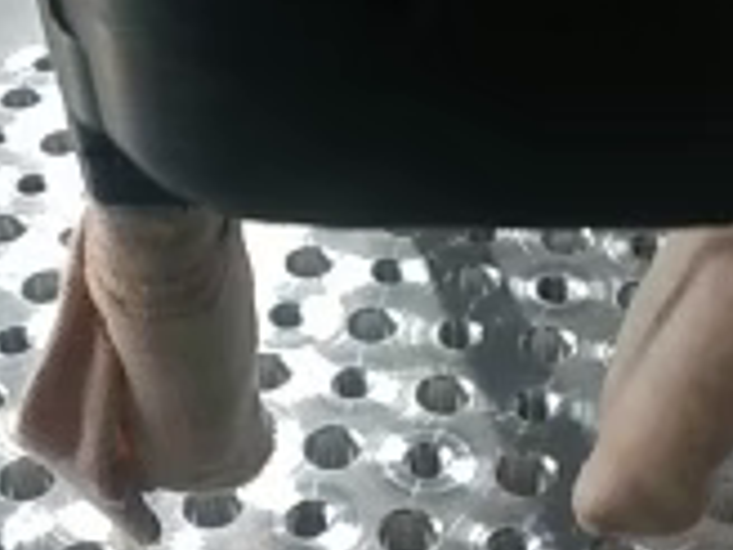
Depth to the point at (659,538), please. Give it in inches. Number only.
7.2
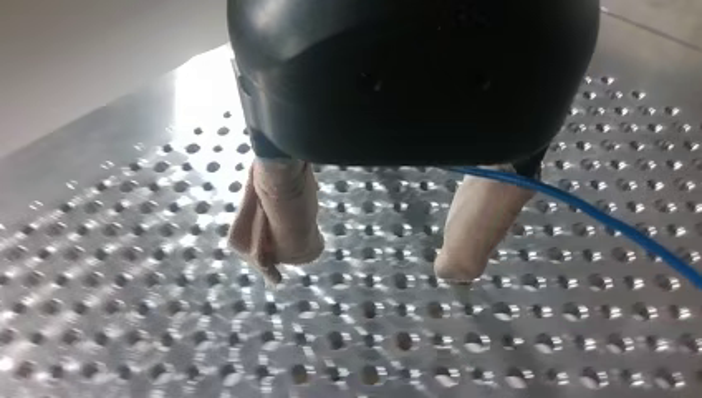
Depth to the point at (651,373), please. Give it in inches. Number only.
7.6
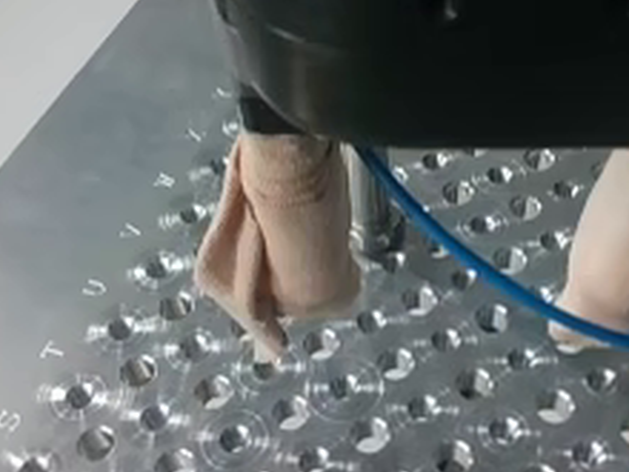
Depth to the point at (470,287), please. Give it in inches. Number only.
9.0
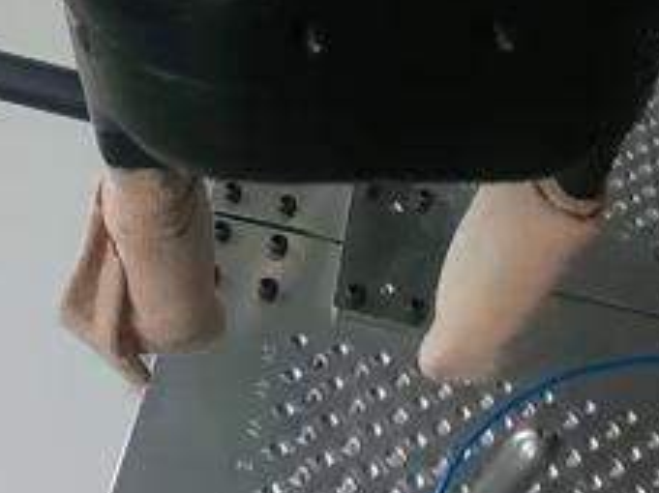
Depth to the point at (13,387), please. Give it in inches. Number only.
45.1
